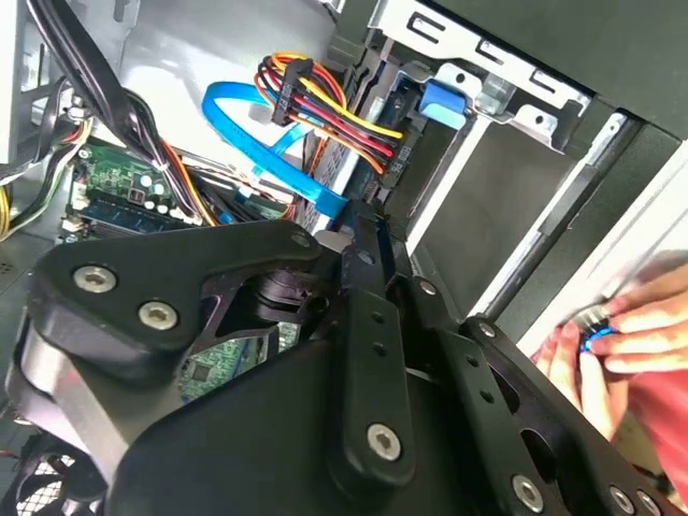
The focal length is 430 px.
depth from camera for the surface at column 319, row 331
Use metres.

Approximately 0.097 metres

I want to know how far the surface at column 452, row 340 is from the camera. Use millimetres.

Approximately 96 millimetres

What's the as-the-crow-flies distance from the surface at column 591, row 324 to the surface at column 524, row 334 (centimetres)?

Approximately 27.2 centimetres

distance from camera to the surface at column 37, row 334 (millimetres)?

Approximately 65 millimetres

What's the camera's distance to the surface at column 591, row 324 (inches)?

Approximately 16.2 inches

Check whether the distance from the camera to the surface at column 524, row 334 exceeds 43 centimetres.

No

